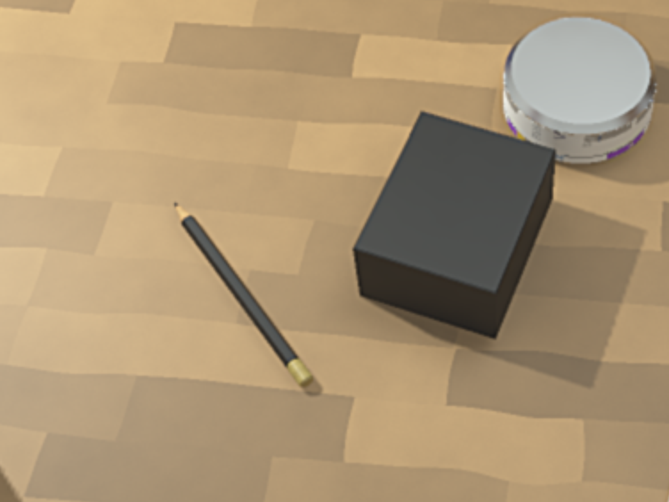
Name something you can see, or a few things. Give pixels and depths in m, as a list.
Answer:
- can [579, 89]: 0.724 m
- box [456, 223]: 0.670 m

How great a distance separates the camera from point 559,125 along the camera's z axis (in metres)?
0.714

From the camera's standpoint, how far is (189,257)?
731mm

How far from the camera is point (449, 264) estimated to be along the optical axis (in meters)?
0.658

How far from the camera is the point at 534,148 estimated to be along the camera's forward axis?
0.691 meters

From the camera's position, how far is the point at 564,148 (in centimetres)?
72.6
